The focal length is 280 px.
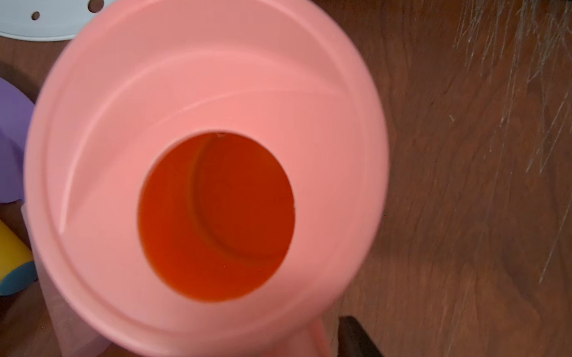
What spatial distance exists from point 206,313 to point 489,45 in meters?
0.223

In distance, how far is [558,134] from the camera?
179 millimetres

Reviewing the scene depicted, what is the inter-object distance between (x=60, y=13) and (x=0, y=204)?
13.7 centimetres

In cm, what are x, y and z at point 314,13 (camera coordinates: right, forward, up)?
(0.6, 6.2, 3.4)

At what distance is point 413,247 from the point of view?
17.6cm

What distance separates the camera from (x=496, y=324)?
6.69 inches

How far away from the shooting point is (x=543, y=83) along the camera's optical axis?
18.2 cm

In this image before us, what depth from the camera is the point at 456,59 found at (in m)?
0.185

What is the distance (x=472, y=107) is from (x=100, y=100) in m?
0.202

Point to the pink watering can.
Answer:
(204, 112)

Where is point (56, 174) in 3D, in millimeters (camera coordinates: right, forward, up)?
(-55, 65, 1)

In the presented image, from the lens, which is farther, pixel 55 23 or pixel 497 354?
pixel 55 23

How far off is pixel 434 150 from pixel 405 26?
8.0 centimetres

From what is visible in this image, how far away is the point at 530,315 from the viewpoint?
0.556 ft

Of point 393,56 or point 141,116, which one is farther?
point 393,56

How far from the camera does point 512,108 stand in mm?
181

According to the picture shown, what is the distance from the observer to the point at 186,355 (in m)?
0.057

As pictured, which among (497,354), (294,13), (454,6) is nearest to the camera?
(294,13)
